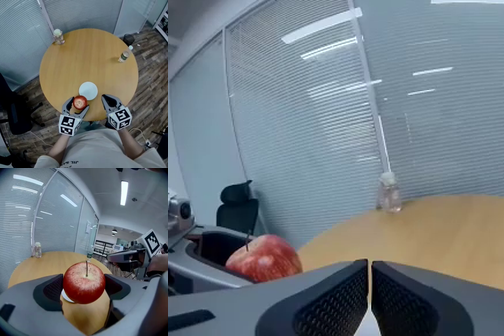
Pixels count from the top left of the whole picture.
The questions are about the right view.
Tell me the depth offset from the spot at (369,194) to the spot at (303,233).
Answer: I'd say 8.7 inches.
Along the viewing direction, how far away is the spot at (320,307)?
Answer: Somewhere near 2.5 inches.
depth of the apple at (264,258)
Answer: Close to 5.6 inches.
Estimate the true distance between the apple at (264,258) and the spot at (369,194).
Answer: Estimated: 36.1 inches.
depth from camera for the spot at (396,124)
Answer: 35.0 inches from the camera.
